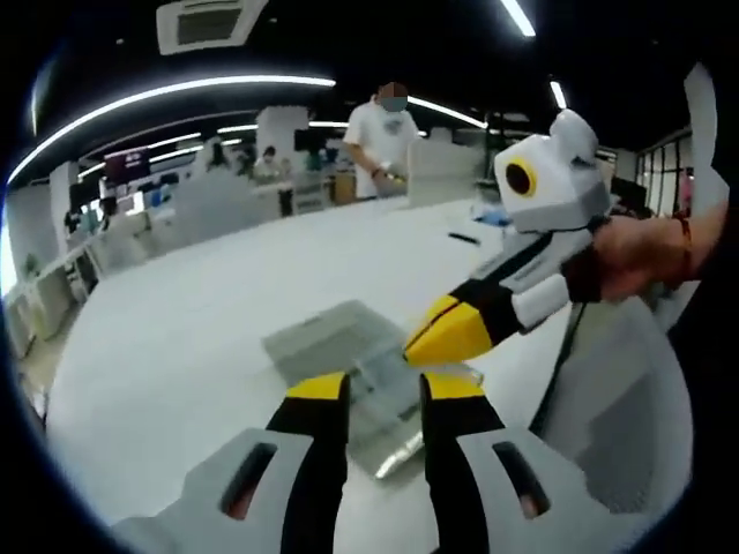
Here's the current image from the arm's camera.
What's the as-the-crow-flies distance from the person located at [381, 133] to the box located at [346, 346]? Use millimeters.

1500

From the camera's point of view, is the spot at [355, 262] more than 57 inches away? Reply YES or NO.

NO

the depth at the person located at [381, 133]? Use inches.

56.5

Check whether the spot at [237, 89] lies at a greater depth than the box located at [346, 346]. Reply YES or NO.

YES

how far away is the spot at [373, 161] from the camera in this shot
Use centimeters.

145.4

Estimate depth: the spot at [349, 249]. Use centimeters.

71.7

